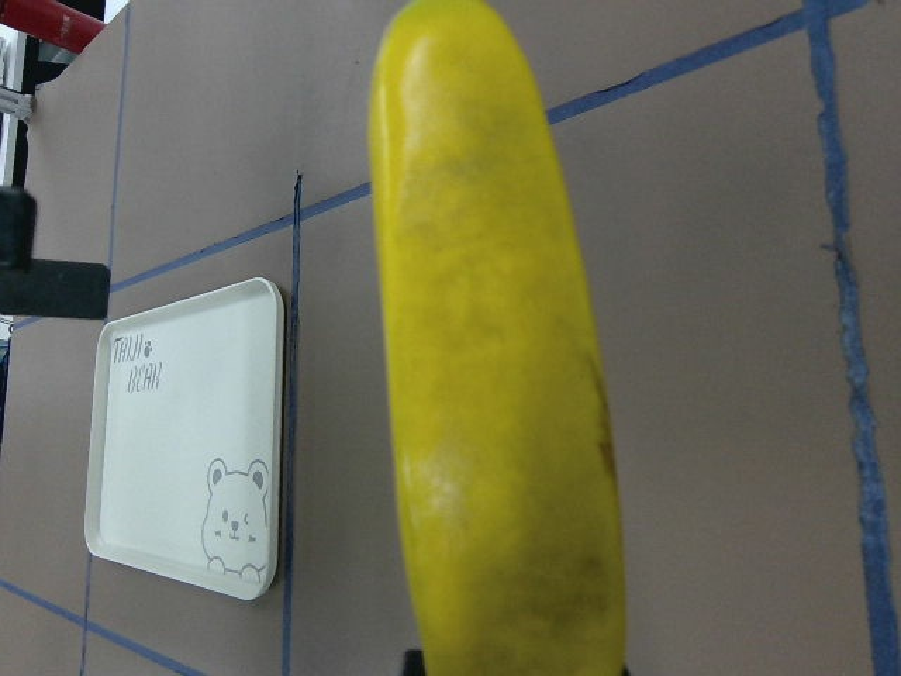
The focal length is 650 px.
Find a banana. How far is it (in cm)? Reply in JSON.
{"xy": [504, 472], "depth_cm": 11.2}
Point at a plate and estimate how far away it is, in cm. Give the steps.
Position in the image: (186, 421)
Endpoints: (180, 579), (187, 298)
Size in pixels = √((187 − 180)² + (579 − 298)²) = 281 px
True size ≈ 27.0 cm
Depth = focal length × true size ÷ size in pixels = 650 × 27.0 ÷ 281 = 62.5 cm
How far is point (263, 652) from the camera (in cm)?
52.4
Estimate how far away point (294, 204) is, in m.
0.561
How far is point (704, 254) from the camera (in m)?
0.320
